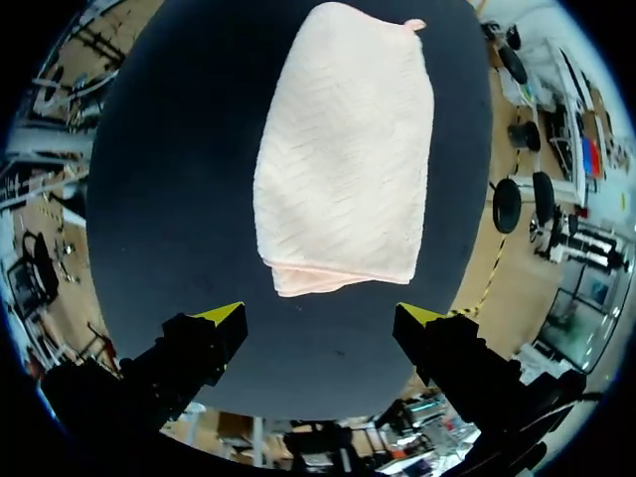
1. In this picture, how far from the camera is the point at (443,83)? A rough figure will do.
22 cm
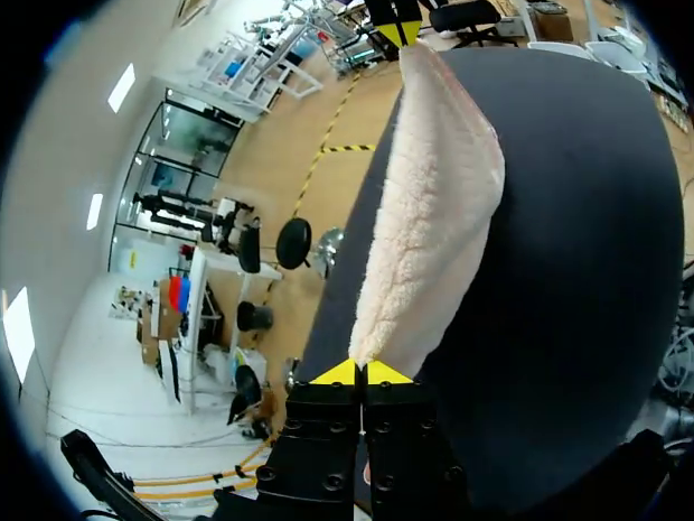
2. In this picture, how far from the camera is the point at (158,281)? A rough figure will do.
369 cm
